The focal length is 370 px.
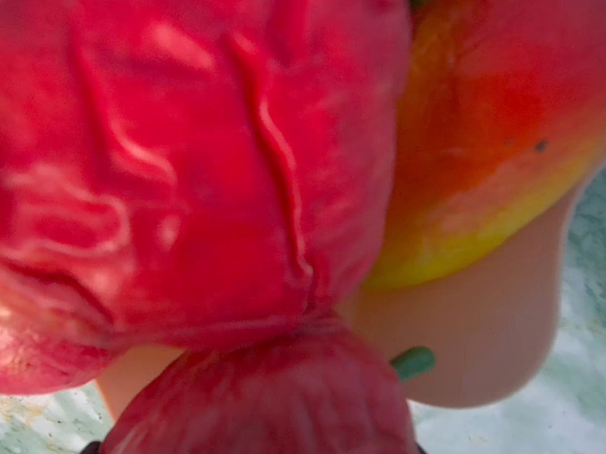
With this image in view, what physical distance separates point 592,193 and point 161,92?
17.1cm

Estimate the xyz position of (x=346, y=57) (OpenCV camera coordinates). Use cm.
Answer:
(0.4, -1.7, 4.2)

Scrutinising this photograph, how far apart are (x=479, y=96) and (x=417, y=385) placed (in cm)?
6.9

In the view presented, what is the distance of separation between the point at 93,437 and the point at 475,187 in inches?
8.54

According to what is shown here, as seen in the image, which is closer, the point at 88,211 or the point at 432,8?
the point at 88,211

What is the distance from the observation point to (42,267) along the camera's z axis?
0.039 meters

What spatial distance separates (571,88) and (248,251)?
6.4cm

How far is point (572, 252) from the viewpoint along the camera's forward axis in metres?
0.163

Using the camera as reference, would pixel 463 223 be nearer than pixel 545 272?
Yes

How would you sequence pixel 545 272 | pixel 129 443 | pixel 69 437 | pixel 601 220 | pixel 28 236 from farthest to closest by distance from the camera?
1. pixel 69 437
2. pixel 601 220
3. pixel 545 272
4. pixel 129 443
5. pixel 28 236

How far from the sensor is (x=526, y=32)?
7.3 centimetres

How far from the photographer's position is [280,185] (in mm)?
42

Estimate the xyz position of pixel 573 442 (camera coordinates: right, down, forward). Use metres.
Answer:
(0.115, 0.089, 0.179)

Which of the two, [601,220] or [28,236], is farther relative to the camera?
[601,220]

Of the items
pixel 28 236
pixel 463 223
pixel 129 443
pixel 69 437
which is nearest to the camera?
pixel 28 236

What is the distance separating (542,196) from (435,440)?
141 millimetres

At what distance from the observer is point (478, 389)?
100 millimetres

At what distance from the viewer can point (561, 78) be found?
0.073 meters

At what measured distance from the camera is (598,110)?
76mm

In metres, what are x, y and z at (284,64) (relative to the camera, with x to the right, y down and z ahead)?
(-0.002, -0.016, 0.039)

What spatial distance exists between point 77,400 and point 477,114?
0.705ft

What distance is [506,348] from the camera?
0.100 m

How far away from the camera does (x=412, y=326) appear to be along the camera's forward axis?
109mm
